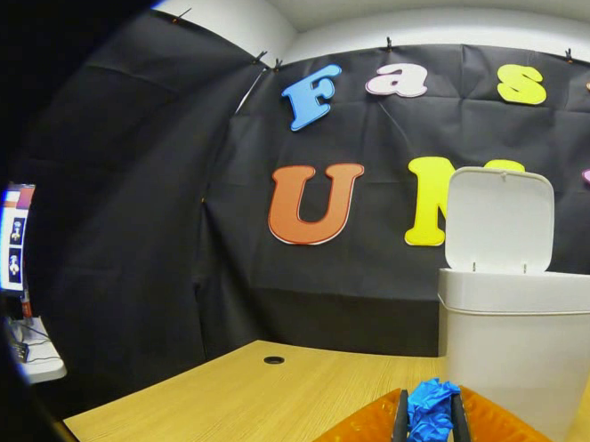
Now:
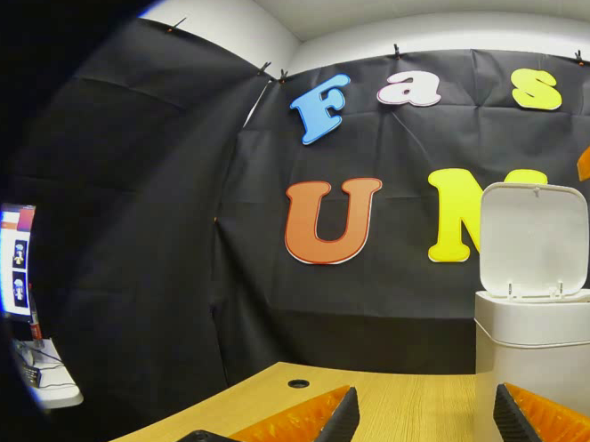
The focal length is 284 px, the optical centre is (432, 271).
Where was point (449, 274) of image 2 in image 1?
[424, 257]
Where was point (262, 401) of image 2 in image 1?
[237, 376]
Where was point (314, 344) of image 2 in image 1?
[291, 323]
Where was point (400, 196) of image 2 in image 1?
[381, 182]
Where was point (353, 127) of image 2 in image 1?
[340, 115]
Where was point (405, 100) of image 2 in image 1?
[392, 90]
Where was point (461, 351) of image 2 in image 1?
[431, 334]
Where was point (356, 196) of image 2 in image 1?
[338, 181]
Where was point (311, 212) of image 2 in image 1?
[295, 195]
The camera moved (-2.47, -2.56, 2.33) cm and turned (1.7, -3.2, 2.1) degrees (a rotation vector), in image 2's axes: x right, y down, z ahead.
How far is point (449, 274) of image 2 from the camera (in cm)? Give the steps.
Match in image 1: (424, 257)
Lens distortion: small
Without the rotation = (424, 257) rotated by (-1.7, 3.2, -2.1) degrees = (440, 265)
Disparity in x = 440 - 449 = -9 px, too small to triangulate
Estimated depth ~ 69.7 cm
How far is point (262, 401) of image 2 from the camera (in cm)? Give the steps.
Match in image 1: (237, 376)
Lens distortion: too large to triangulate
Estimated depth ~ 42.8 cm
